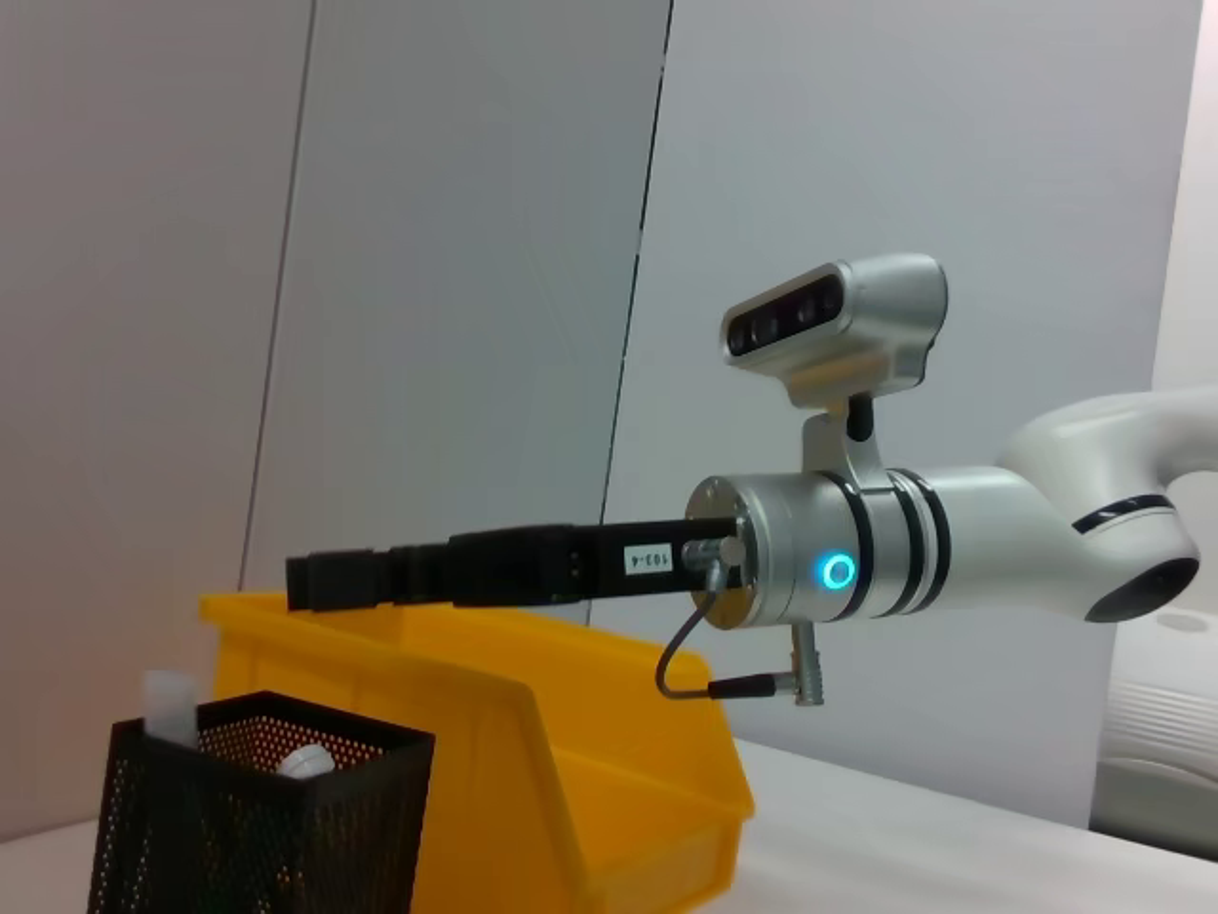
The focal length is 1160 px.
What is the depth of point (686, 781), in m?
0.530
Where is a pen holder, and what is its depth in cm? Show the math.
Location: (248, 821)
Edges: (101, 802), (425, 802)
Size in pixels = 425 - 101 = 324 px
Physical size ≈ 9.7 cm
Depth = focal length × physical size / size in pixels = 1160 × 9.7 / 324 = 34.7 cm
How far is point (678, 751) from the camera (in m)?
0.532
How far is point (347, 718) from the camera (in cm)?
39.8
